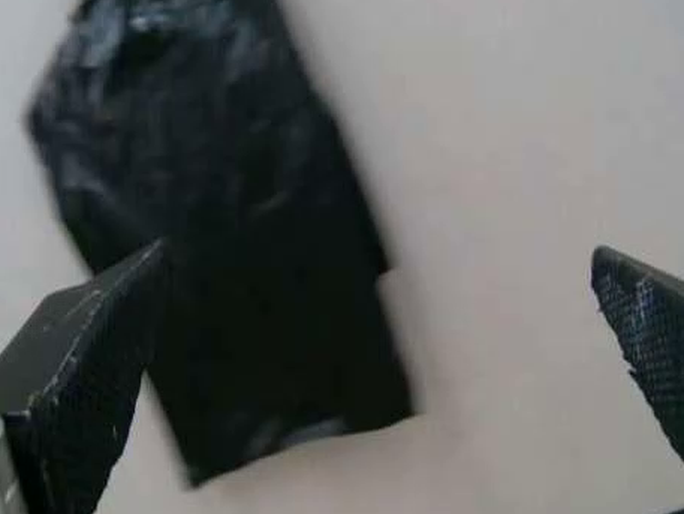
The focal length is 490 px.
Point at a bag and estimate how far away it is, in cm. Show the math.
Location: (211, 228)
Endpoints: (63, 222), (331, 112)
Size in the image = √((331 − 63)² + (222 − 112)²) = 290 px
Actual size ≈ 32.2 cm
Distance from the camera = focal length × actual size / size in the image = 490 × 32.2 / 290 = 54.4 cm
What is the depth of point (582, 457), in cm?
55.7
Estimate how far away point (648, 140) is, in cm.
46.2
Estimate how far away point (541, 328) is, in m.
0.528
